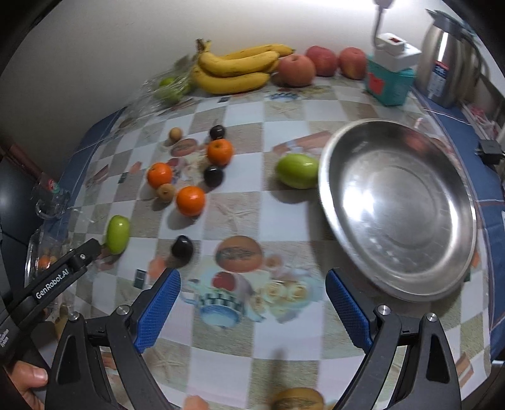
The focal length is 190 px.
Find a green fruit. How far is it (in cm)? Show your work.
Pixel: (297, 170)
Edge pixels: (295, 188), (298, 153)
Size in the image = sqrt((298 - 295)**2 + (188 - 153)**2) = 35 px
Actual size ~ 3.9 cm
Distance from the camera = focal length * actual size / size in the image = 190 * 3.9 / 35 = 21.2 cm
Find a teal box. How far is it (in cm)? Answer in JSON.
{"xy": [390, 87], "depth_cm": 21.4}
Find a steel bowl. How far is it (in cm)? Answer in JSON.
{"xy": [397, 202], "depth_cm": 18.7}
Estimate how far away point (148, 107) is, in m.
0.375
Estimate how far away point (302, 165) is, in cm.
19.4
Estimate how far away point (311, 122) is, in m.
0.259
